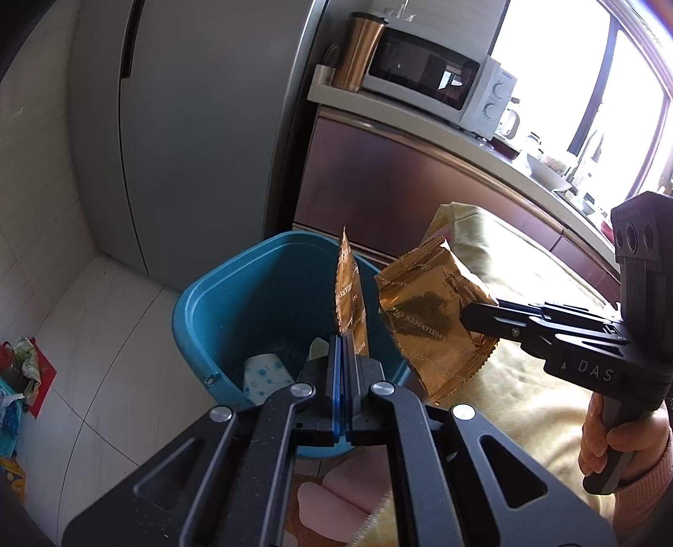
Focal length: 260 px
depth at the surface at x=154, y=256: 77 cm
greater camera distance (the grey fridge located at x=189, y=126, the flat gold snack wrapper located at x=350, y=295): The grey fridge
farther from viewpoint the dotted paper cup located at x=262, y=372 vs the blue trash bin located at x=235, y=311: The dotted paper cup
sensor-to-crumpled gold wrapper located at x=429, y=320 distance: 17 cm
camera depth of the microwave located at x=437, y=71: 50 cm
the counter located at x=419, y=116 depth (from camera): 47 cm
estimated depth of the copper tumbler located at x=361, y=52: 41 cm
